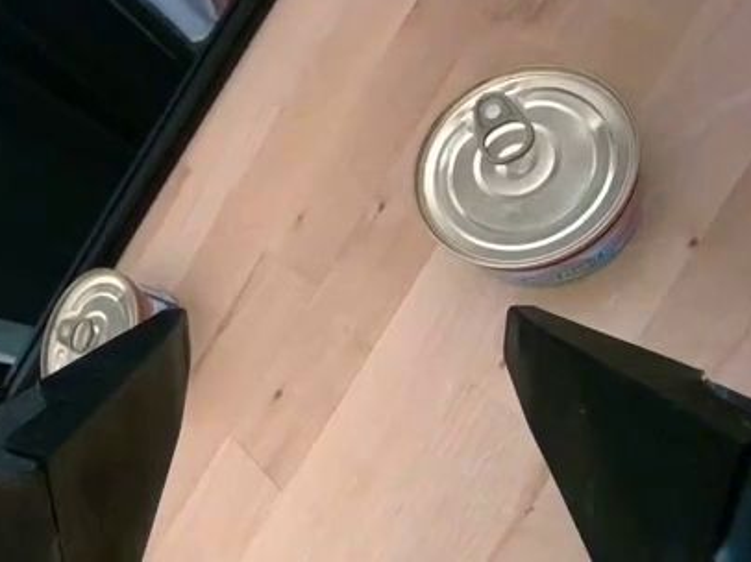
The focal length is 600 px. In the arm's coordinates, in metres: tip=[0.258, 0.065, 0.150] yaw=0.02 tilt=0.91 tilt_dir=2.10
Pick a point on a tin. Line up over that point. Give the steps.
Tin: at (528, 174)
Going straight down, the gripper lands at: (539, 425)
Gap right in the image ~ 0.018 m
Gap up in the image ~ 0.091 m
Image right, in the arm's axes = (cos(yaw), sin(yaw)) = (cos(0.02), sin(0.02)) = (1.000, 0.020)
Image up, in the arm's axes = (-sin(yaw), cos(yaw)) = (-0.020, 1.000)
Move = gap right * image right + gap up * image up = 0.018 * (1.000, 0.020) + 0.091 * (-0.020, 1.000) = (0.016, 0.091) m
Goal = tip + move = (0.258, 0.065) + (0.016, 0.091) = (0.274, 0.156) m
Length of the move = sqrt(0.016**2 + 0.091**2) = 0.092 m
Lined up already (within 0.02 m)? 0.092 >= 0.02, so no
